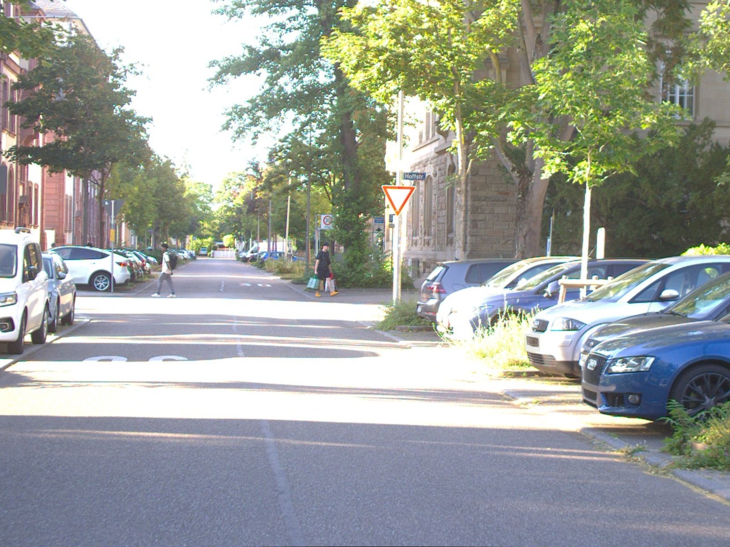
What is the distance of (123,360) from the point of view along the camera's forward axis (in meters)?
21.6

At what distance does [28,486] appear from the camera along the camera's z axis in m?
10.2

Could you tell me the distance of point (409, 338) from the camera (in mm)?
28954

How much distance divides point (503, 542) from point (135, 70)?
65665 millimetres

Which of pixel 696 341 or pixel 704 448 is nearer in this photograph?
pixel 704 448

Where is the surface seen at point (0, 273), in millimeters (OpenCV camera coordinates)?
(-5328, 6, 22852)

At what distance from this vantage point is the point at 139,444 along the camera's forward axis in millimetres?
12488

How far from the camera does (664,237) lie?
5564 cm

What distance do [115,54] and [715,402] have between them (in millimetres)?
49782

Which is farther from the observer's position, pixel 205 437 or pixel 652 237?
pixel 652 237

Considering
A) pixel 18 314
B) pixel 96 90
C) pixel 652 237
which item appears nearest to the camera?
pixel 18 314

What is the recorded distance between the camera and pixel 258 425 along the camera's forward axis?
45.3 ft

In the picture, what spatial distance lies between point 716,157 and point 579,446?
133 ft

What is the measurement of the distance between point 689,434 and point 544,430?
2.34 m

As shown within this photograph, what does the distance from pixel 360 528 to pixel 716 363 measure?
17.9 ft

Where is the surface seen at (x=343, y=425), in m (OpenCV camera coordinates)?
(-0.20, 1.36, 14.08)

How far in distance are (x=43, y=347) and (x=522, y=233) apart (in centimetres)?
4019

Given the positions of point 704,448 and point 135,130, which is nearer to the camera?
point 704,448

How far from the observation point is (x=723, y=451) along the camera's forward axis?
11.4 m

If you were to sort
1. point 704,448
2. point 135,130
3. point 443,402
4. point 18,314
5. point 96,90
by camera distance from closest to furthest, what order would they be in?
point 704,448 → point 443,402 → point 18,314 → point 96,90 → point 135,130

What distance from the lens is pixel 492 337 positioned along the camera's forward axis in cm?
2134

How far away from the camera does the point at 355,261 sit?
200ft

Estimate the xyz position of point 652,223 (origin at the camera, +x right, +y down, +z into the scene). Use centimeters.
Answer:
(991, -173, 5378)
